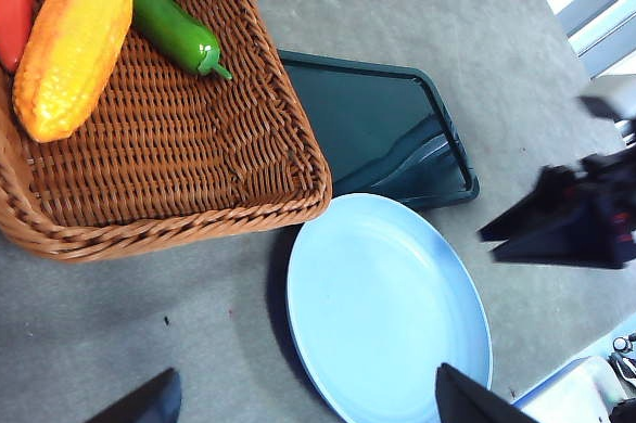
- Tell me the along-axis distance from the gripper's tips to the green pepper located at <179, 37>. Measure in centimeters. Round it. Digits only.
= 26
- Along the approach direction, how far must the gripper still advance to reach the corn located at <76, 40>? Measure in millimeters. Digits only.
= 187
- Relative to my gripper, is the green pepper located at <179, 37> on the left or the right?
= left
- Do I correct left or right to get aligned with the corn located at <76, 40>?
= left
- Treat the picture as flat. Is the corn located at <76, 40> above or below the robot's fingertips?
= above
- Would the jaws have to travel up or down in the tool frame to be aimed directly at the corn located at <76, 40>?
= up
